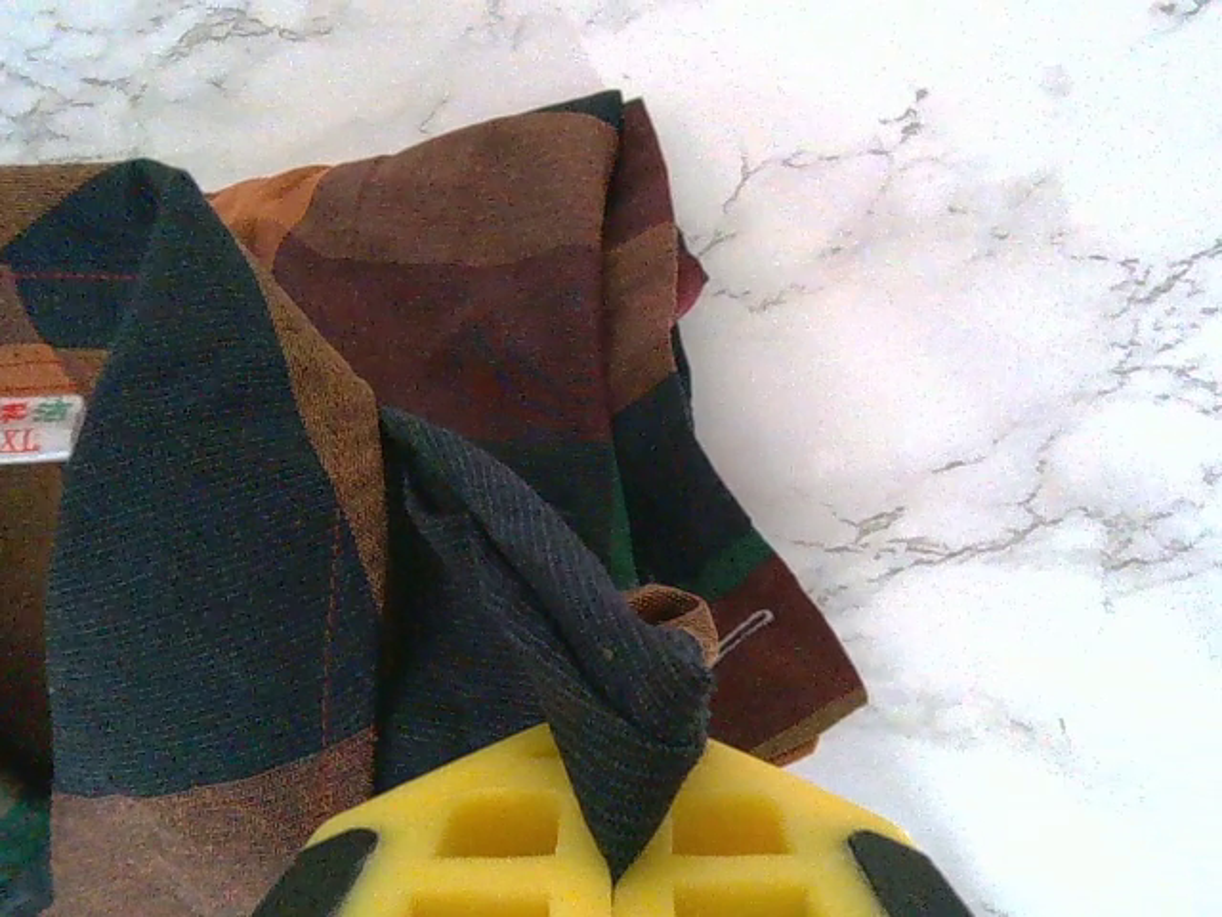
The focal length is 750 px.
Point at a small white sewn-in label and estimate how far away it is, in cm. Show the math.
Pixel: (39, 425)
Edges: (41, 397), (44, 460)
Size in the image = sqrt((44 - 41)^2 + (460 - 397)^2) = 63 px
Actual size: about 1.1 cm
Distance = focal length * actual size / size in the image = 750 * 1.1 / 63 = 13.1 cm
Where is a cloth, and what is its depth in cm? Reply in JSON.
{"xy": [478, 306], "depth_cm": 19.6}
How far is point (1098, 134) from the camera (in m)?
0.21
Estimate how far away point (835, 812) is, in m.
0.07
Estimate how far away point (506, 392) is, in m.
0.19
